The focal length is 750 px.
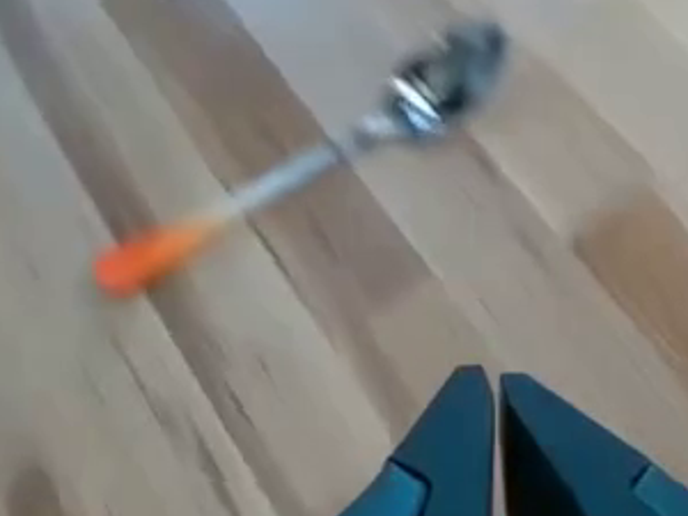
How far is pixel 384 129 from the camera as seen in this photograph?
0.29m

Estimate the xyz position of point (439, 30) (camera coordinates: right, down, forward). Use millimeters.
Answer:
(39, -92, 302)

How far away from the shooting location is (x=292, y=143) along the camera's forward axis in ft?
0.96

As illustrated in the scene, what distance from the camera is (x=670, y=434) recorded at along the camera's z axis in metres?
0.23

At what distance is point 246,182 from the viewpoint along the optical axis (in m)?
0.29

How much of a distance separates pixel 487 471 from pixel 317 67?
254mm

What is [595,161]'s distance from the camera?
0.27 m

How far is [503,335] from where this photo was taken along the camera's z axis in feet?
0.82

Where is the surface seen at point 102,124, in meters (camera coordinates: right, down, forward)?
(-0.095, -0.053, 0.313)

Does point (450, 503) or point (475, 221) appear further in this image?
point (475, 221)

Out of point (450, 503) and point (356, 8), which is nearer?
point (450, 503)

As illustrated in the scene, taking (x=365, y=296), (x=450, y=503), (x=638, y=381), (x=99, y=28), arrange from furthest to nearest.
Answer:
(x=99, y=28) > (x=365, y=296) > (x=638, y=381) > (x=450, y=503)

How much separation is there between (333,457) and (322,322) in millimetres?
47

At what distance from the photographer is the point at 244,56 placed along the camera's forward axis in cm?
31.4

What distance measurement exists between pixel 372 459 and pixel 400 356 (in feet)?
0.12

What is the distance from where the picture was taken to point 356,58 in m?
0.30

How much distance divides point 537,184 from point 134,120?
0.531 feet

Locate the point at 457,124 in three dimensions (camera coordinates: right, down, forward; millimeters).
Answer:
(44, -51, 284)

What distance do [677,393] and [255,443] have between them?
141 millimetres

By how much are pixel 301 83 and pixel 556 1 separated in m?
0.11

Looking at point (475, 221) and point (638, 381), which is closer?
point (638, 381)

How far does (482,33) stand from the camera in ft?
0.91

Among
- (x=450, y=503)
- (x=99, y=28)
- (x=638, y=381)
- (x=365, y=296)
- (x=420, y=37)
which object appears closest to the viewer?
(x=450, y=503)
